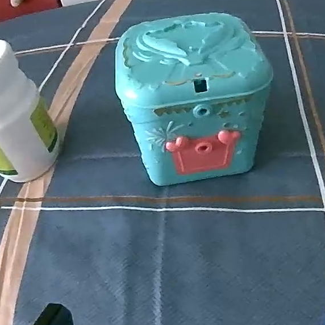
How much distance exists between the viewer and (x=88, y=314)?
0.178 m

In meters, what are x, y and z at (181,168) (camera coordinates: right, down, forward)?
(0.012, 0.004, 0.215)

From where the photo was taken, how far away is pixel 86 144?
0.879 feet

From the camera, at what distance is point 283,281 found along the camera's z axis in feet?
0.565

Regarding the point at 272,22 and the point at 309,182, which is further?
the point at 272,22

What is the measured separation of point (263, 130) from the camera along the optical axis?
0.247 metres

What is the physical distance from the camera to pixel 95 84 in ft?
1.041

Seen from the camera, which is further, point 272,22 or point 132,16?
point 132,16

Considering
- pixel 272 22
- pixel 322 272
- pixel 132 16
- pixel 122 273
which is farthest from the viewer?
pixel 132 16

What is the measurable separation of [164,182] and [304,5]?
0.316 meters

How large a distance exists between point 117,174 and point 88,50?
0.608ft

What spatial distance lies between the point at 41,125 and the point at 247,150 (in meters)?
0.143

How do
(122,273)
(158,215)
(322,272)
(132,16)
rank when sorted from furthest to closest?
(132,16)
(158,215)
(122,273)
(322,272)

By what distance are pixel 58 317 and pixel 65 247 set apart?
0.396ft

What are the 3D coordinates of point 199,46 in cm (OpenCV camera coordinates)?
(1.8, -6.3, 17.9)

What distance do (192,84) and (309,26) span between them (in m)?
0.258

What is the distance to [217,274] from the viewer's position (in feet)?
0.597

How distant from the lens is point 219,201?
0.700ft

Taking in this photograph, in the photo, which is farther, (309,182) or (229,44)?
(309,182)

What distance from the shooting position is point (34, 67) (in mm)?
360

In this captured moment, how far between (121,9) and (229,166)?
313mm

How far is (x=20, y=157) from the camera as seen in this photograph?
237 millimetres

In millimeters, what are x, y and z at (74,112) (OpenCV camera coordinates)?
(-76, -44, 295)
